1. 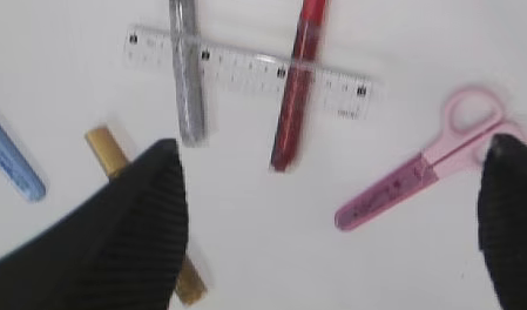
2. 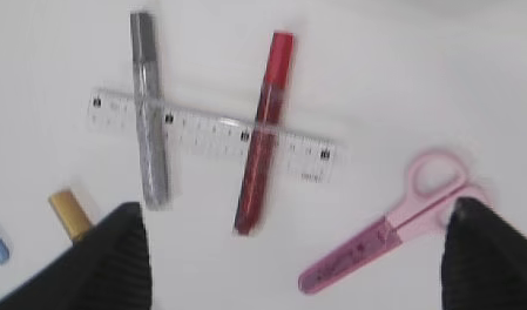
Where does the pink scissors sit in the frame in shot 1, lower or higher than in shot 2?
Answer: higher
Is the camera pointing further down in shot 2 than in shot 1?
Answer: no
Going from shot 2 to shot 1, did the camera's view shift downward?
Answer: yes
